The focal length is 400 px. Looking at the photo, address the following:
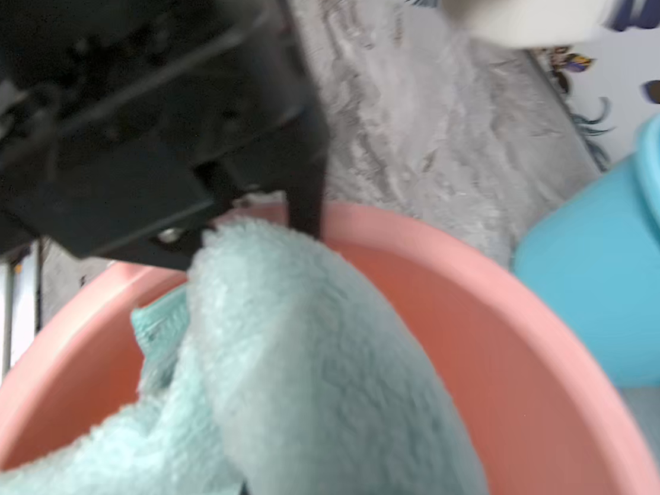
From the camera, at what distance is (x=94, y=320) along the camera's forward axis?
5.23 inches

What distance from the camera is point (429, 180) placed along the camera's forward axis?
51.5 cm

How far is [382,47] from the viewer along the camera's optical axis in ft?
1.940

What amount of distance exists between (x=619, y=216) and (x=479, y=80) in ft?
1.290

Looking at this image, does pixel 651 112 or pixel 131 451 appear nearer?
pixel 131 451

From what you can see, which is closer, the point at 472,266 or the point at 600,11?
the point at 600,11

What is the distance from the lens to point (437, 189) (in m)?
0.515

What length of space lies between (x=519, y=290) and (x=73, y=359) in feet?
0.512

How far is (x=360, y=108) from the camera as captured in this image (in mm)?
518

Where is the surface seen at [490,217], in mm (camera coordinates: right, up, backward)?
(206, 39, -530)

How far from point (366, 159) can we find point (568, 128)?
1.433 ft

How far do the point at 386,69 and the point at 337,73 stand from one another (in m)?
0.089

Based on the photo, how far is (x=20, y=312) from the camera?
0.290 metres

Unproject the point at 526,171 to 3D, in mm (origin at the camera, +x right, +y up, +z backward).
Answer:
(289, 108, -602)

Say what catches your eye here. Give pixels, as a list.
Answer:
- cloth (334,380)

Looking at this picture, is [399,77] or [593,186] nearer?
[593,186]

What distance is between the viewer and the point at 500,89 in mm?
670

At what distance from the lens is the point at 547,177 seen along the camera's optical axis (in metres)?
0.615
